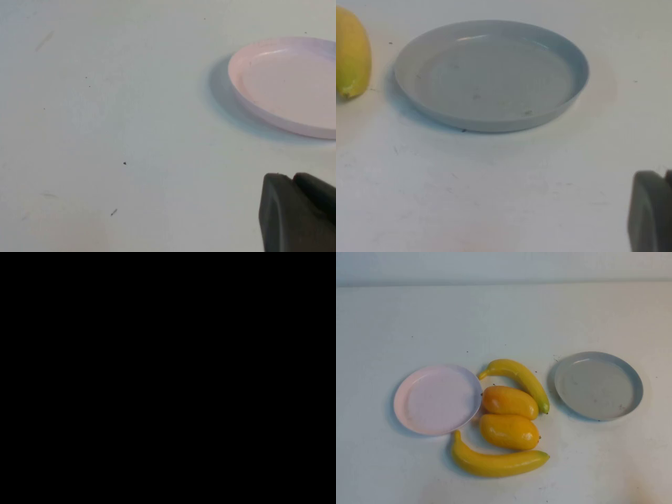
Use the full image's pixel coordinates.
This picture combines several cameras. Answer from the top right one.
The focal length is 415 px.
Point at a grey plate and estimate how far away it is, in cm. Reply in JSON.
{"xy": [490, 73], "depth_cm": 43.2}
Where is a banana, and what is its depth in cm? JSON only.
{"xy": [340, 41], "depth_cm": 40.5}
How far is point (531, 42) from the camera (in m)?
0.477
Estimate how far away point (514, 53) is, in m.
0.464
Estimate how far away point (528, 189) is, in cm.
31.4
